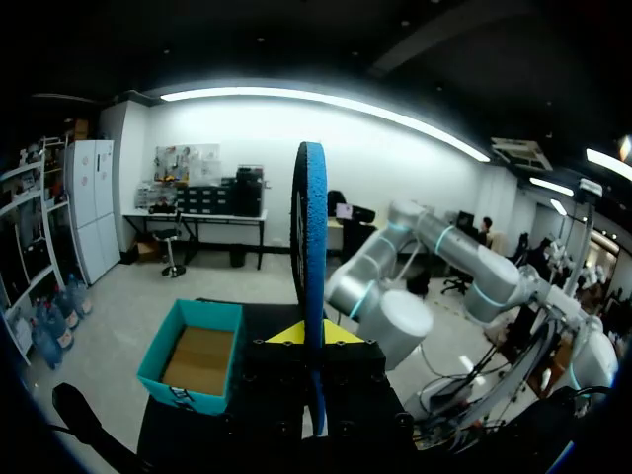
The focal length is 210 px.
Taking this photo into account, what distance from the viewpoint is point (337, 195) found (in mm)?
3154

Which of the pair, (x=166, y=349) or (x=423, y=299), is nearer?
(x=166, y=349)

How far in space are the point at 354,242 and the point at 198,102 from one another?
3.217m

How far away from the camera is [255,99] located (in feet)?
8.371

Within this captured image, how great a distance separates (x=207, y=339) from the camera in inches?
27.49

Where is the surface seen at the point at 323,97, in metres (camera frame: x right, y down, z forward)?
(0.088, -1.919, 2.277)

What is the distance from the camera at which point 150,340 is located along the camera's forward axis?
1257 mm

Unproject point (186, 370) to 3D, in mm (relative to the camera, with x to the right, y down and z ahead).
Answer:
(-462, 455, 526)

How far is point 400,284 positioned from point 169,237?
3.211m

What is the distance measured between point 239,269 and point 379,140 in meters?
2.987

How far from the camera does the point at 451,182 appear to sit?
3520mm

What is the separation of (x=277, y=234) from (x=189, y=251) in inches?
60.71

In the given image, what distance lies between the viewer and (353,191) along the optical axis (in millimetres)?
3255

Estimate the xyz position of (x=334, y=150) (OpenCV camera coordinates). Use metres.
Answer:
(0.271, -1.418, 3.000)

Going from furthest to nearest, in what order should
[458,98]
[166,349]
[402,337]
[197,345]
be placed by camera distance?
[458,98] → [197,345] → [166,349] → [402,337]

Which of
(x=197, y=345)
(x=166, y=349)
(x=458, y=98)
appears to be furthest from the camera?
(x=458, y=98)

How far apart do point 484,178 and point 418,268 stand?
2.921 m

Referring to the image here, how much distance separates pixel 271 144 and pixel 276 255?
1.778 m

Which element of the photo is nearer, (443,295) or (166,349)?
(166,349)

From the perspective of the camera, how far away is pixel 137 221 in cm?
268.2

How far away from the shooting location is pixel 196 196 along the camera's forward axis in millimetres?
2453

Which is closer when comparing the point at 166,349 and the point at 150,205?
the point at 166,349

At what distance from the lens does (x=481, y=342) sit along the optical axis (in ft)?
5.543
